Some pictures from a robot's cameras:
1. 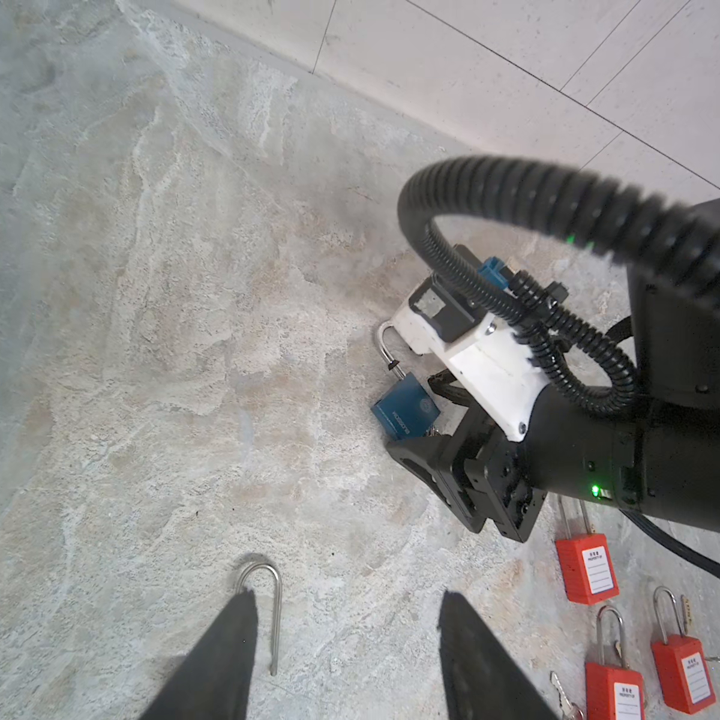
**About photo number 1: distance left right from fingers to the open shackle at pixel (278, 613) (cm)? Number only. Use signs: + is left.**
+3.9

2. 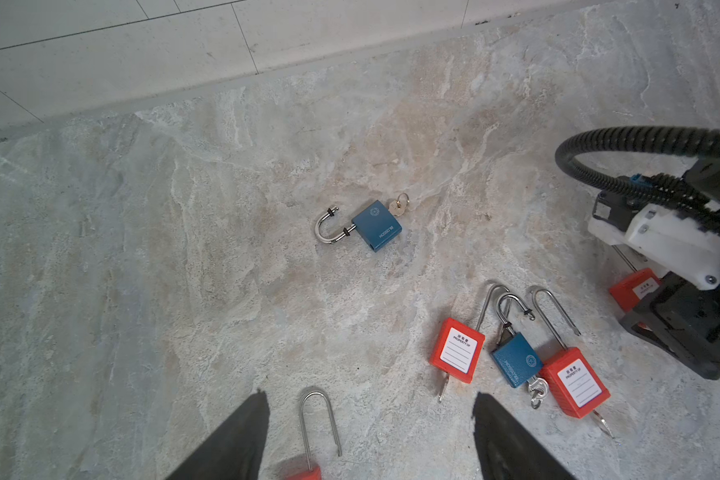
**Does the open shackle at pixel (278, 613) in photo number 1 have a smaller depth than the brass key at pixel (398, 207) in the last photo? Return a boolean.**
true

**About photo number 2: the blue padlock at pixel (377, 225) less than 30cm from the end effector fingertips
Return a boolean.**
true

